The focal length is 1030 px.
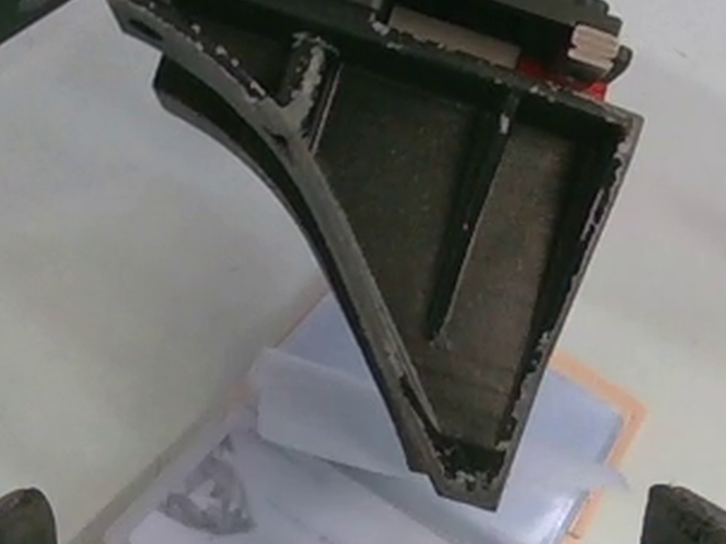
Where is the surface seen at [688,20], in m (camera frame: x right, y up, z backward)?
(0.141, 0.108, -0.458)

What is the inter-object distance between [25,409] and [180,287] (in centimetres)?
6.1

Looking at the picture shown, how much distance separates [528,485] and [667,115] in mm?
193

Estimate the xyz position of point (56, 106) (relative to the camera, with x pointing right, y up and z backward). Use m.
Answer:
(-0.103, 0.055, -0.351)

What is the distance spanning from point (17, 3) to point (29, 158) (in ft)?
0.34

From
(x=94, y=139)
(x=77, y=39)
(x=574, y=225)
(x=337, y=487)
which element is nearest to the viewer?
(x=574, y=225)

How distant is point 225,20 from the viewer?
193mm

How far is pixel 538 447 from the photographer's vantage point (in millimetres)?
291

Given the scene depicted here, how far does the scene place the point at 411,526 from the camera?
26.5 cm

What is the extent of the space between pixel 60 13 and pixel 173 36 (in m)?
0.21

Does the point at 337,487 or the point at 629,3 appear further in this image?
the point at 629,3

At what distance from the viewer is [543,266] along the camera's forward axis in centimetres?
19.9

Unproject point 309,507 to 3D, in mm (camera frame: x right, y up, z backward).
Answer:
(-14, -61, -262)

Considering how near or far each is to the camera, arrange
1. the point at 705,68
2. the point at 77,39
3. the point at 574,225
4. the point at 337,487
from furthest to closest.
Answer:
the point at 705,68
the point at 77,39
the point at 337,487
the point at 574,225

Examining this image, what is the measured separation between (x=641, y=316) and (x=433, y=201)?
6.59 inches

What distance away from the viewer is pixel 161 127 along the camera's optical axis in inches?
13.94

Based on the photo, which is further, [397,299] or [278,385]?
[278,385]

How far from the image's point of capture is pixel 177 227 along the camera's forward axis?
32.7 cm

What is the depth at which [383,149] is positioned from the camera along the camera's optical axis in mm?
198

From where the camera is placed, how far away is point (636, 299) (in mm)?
348

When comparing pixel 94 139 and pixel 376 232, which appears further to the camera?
pixel 94 139

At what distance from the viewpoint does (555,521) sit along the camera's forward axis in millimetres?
276

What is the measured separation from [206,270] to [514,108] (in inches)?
5.91
